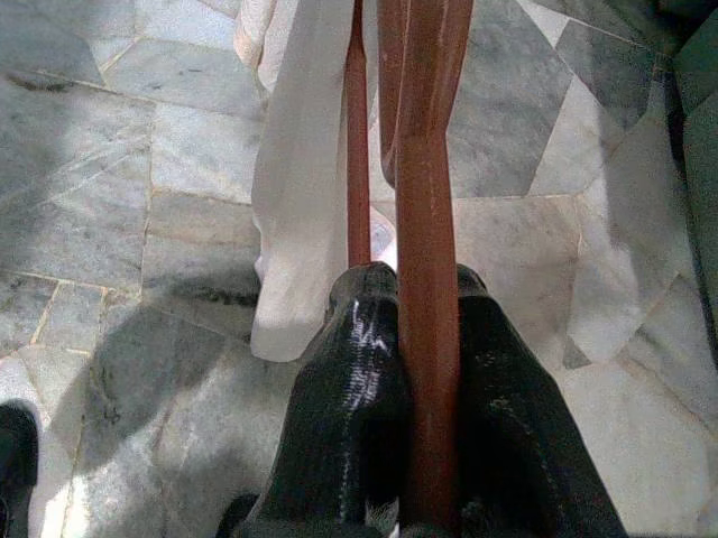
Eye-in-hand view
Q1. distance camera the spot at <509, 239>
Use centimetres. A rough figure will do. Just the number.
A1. 81

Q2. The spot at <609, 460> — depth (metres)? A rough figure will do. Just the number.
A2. 0.75

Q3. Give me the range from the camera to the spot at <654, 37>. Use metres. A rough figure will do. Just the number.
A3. 1.01

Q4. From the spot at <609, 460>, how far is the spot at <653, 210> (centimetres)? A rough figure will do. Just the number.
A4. 49

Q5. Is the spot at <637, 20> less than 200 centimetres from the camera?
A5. Yes.

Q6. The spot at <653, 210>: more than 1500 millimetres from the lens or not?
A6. No.

